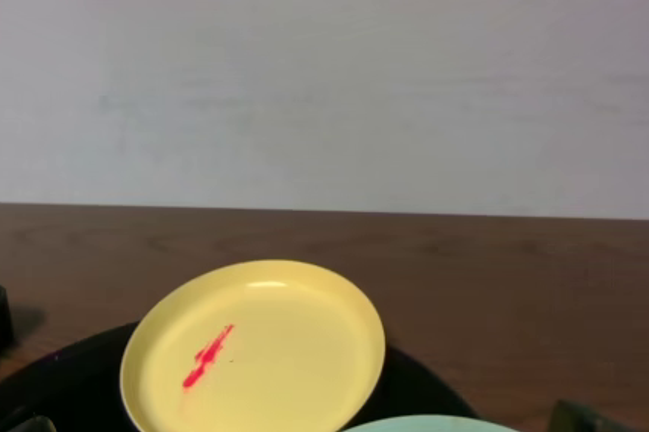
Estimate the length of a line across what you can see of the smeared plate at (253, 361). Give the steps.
Real size ~ 17.8 cm
Edge pixels: (133, 422), (370, 303)
Size in the image = sqrt((370 - 133)**2 + (422 - 303)**2) = 265 px
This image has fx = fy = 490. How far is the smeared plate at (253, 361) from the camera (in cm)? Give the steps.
Depth = focal length * real size / size in the image = 490 * 17.8 / 265 = 32.9 cm
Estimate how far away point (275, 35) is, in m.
0.512
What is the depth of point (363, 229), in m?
0.553
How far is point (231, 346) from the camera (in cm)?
35.9
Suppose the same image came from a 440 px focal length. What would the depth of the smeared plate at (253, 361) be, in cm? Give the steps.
Depth = focal length * real size / size in the image = 440 * 17.8 / 265 = 29.6 cm
